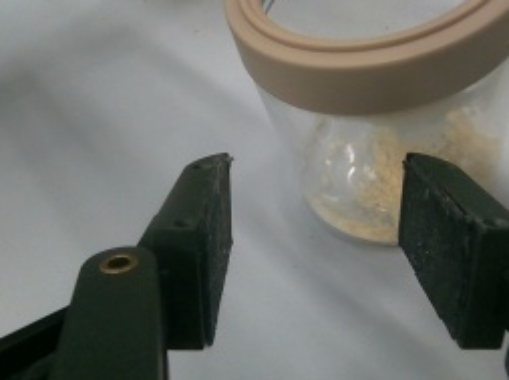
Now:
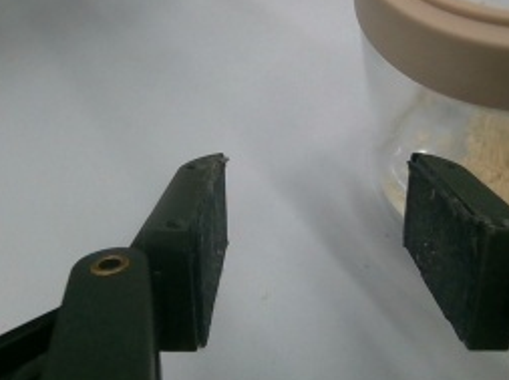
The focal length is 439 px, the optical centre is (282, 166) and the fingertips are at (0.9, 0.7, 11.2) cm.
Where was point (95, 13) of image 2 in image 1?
[49, 91]
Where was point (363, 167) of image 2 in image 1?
[289, 183]
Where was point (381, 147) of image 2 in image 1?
[300, 167]
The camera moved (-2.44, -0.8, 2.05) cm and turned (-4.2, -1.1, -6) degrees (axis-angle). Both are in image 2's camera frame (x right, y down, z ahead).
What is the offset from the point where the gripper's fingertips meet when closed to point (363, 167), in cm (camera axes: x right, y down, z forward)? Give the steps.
Same point in image 1: (289, 183)
Lens distortion: small
Without the rotation = (289, 183) rotated by (4.2, 1.1, 6) degrees = (297, 152)
Parallax in x = 297 − 363 = -66 px
Pixels from centre = 297 − 282 = 15 px
Depth = (focal length × move right − pixels from centre × move ahead) / parallax = (439 × (-2.44) − 15 × 2.05) / (-66) = (-1071.16 − 30.75) / (-66) = -1101.91 / (-66) = 16.7 cm
Right of the camera = (x − centre x) × depth / focal length = (363 − 282) × 16.7 / 439 = 3.1 cm
Down from the camera = (y − centre y) × depth / focal length = (167 − 166) × 16.7 / 439 = 0.0 cm
From the fingertips = (right, down, depth) − fingertips = (3.1, 0.0, 16.7) − (0.9, 0.7, 11.2) = (2.2, -0.7, 5.5) cm
Would the fingertips close on that exact spot? no
